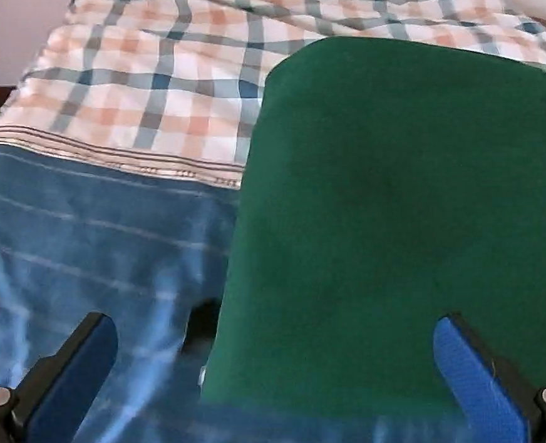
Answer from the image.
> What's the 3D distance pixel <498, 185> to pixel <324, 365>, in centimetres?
17.2cm
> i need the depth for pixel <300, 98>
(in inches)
11.8in
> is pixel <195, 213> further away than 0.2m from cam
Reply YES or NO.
YES
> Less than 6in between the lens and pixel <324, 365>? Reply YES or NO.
NO
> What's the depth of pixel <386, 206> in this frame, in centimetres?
25.3cm
